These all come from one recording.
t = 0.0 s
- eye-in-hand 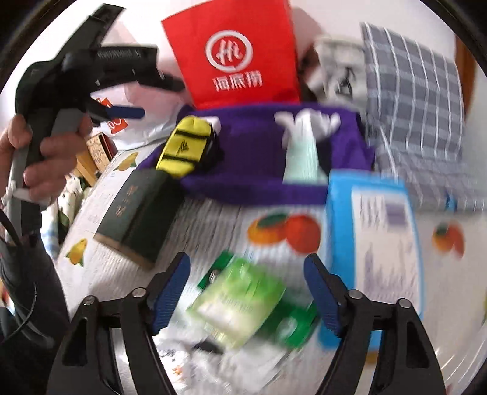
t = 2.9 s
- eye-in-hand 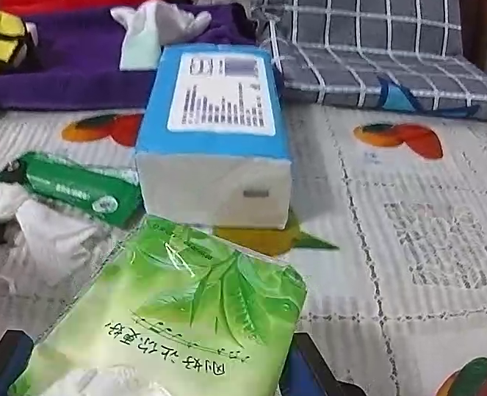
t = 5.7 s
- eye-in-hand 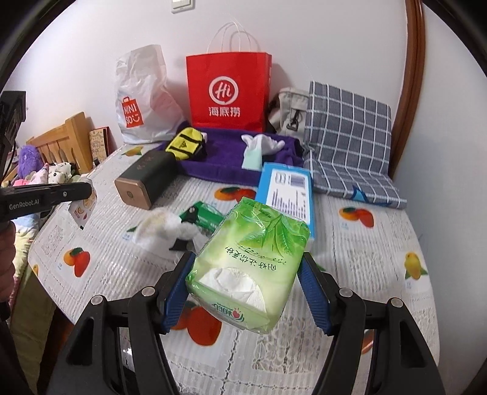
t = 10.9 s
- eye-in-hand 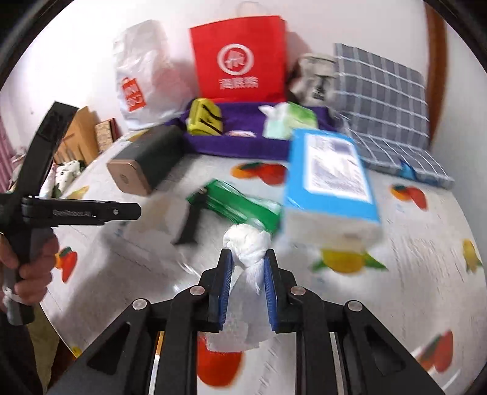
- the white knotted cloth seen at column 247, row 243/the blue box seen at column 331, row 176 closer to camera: The white knotted cloth
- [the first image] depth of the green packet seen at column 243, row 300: 5.5 inches
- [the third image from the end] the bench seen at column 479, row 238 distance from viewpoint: 11.3 inches
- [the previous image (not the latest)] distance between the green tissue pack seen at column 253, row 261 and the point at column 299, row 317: 6.2 inches
